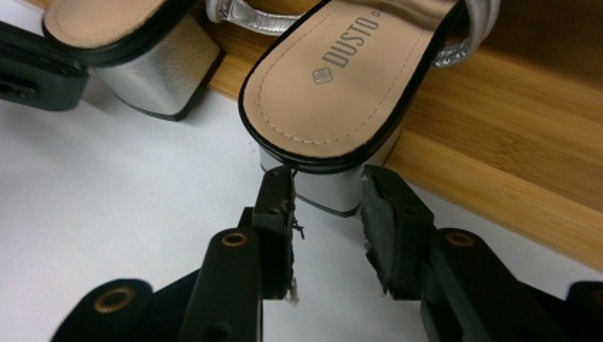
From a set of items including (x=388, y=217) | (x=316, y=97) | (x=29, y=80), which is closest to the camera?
(x=388, y=217)

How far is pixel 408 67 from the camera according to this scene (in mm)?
102

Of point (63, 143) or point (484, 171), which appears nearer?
point (484, 171)

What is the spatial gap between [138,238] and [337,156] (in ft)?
0.40

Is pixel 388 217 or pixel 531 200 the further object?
pixel 531 200

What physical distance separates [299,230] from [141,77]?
10.0 centimetres

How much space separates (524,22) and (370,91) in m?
0.13

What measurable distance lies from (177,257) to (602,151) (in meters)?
0.20

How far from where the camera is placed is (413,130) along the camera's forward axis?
150 mm

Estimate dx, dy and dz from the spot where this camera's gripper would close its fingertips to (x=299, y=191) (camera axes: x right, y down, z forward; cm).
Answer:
(-0.9, 0.1, 0.2)

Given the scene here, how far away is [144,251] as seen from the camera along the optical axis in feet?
0.51

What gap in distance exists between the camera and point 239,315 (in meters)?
0.05

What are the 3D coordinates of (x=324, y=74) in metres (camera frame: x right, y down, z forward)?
(0.008, -0.032, 0.102)

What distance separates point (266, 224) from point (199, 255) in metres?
0.10

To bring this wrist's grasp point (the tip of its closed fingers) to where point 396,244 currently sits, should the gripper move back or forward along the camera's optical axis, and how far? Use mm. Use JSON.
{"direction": "back", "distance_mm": 37}

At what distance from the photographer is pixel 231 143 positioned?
167 millimetres

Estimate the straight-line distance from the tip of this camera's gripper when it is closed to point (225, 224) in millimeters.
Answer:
65

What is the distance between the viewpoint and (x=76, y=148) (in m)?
0.18

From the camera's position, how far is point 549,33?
0.518ft

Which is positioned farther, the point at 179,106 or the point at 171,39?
the point at 179,106

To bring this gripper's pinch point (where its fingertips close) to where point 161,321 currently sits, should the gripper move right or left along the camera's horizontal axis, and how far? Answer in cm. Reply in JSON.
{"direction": "left", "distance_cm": 3.4}

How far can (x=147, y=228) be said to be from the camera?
0.523ft

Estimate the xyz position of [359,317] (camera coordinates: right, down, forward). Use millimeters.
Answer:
(25, 63, 133)

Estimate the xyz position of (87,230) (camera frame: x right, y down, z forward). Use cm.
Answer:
(-11.4, 3.2, 16.4)

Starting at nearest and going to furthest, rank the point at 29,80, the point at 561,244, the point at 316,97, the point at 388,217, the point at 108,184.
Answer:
the point at 388,217
the point at 316,97
the point at 561,244
the point at 29,80
the point at 108,184

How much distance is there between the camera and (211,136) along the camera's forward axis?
170 millimetres

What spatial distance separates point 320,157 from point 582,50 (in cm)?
15.7
